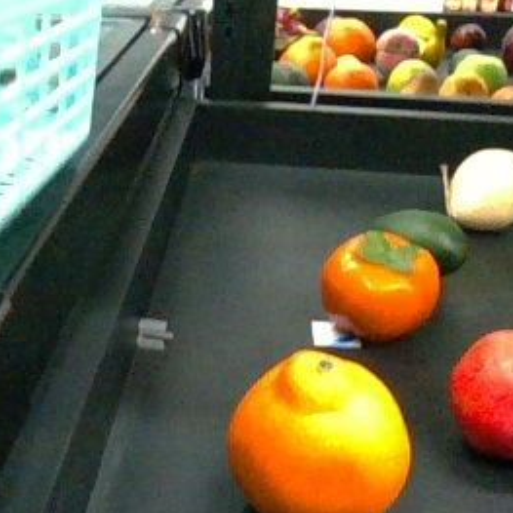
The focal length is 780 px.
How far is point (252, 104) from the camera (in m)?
0.862
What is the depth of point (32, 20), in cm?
33.5
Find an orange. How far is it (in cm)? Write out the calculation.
Pixel: (318, 439)
Edge pixels: (255, 382), (384, 512)
Size in pixels = sqrt((384 - 255)**2 + (512 - 382)**2) = 183 px
True size ~ 9.6 cm
Distance from the camera = focal length * true size / size in pixels = 780 * 9.6 / 183 = 40.9 cm
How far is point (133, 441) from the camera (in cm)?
48.9
